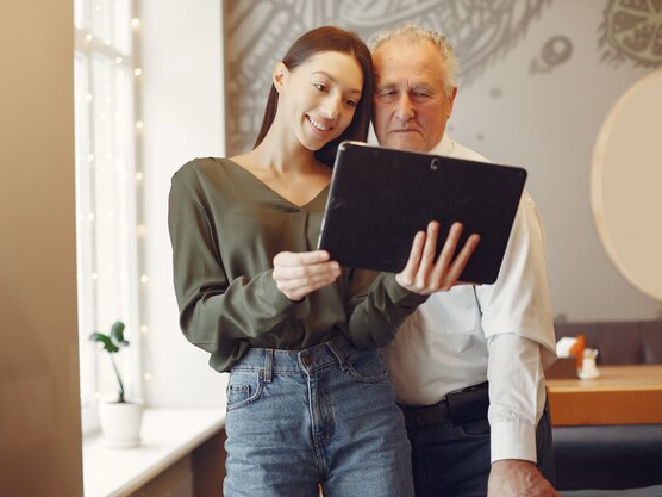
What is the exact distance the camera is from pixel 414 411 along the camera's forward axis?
1.87m

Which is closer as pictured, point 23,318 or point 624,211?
point 23,318

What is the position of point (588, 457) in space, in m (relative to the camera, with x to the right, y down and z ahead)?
(1.11, 0.90, 4.22)

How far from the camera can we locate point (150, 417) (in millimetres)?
3833

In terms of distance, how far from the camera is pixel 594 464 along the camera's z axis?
4234 millimetres

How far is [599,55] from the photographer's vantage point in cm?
480

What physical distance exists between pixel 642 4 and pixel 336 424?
379 centimetres

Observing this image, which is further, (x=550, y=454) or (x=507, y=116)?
(x=507, y=116)

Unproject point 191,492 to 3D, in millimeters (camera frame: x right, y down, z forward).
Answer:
(-508, 887, 3540)

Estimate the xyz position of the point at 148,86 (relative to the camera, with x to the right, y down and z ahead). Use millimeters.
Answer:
(-757, -670, 4032)

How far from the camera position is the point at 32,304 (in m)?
1.88

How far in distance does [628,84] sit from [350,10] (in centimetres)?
141

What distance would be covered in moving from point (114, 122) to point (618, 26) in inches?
99.2

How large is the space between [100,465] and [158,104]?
1664 millimetres

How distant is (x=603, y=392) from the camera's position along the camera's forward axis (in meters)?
3.26

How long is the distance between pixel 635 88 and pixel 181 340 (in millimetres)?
2533

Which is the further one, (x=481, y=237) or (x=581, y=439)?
(x=581, y=439)

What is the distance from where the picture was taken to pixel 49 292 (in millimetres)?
1949

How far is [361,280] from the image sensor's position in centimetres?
175

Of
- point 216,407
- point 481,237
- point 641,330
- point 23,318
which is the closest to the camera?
point 481,237

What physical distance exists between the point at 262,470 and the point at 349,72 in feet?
2.29

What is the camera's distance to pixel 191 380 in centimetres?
401

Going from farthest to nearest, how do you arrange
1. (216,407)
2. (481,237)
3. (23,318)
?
(216,407) > (23,318) > (481,237)
